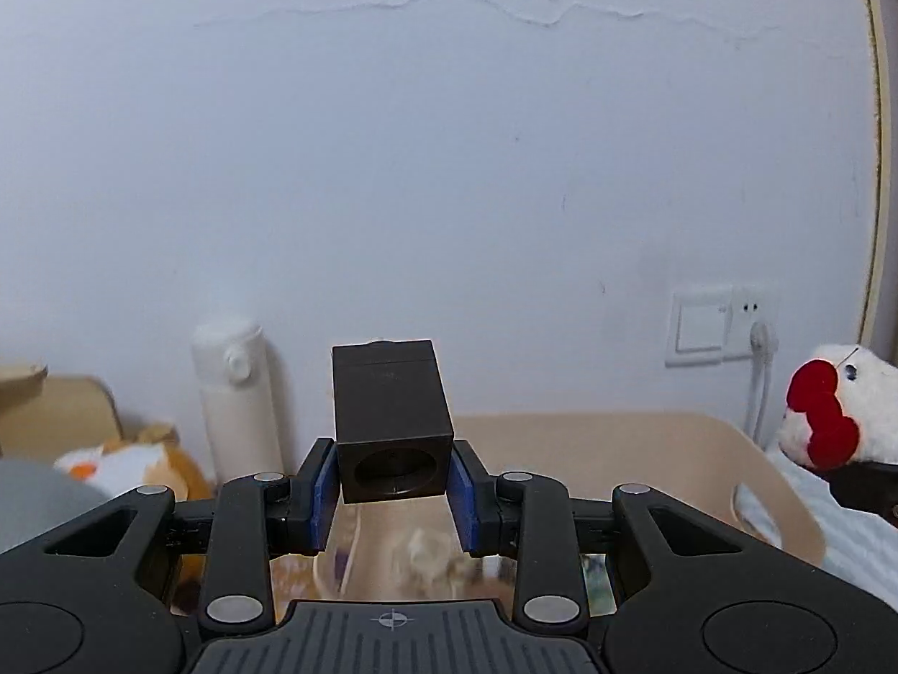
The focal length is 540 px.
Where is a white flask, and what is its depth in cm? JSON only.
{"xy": [237, 393], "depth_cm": 43.5}
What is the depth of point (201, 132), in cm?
43.0
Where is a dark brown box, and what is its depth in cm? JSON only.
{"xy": [392, 422], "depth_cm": 13.8}
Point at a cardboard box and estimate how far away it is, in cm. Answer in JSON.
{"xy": [21, 407], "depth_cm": 43.5}
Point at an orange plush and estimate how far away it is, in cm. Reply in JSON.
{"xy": [144, 465], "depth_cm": 36.4}
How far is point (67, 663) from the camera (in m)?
0.044
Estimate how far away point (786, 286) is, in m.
0.540
